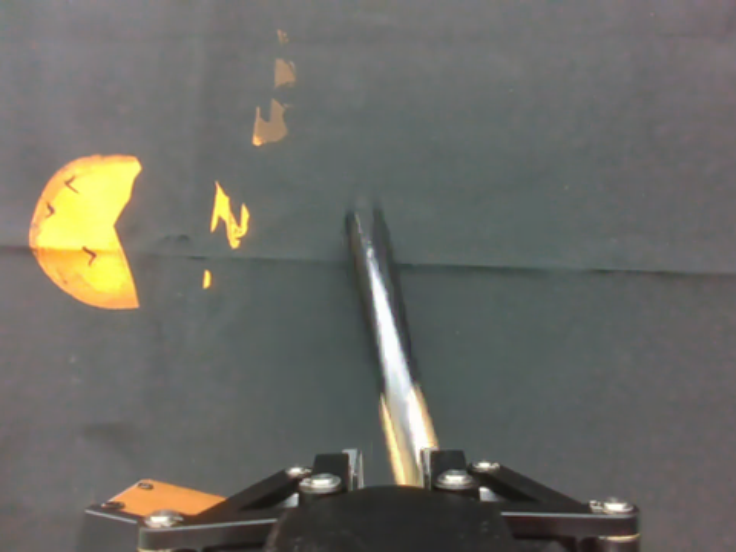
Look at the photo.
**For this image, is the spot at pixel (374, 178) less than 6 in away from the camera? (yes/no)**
No

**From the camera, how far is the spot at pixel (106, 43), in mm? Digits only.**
360

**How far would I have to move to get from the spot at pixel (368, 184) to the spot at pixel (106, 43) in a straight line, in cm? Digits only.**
15.1

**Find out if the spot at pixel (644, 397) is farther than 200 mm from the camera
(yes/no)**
Yes

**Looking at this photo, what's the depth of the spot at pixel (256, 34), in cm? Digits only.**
36.3

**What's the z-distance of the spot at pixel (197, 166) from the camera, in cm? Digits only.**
35.5

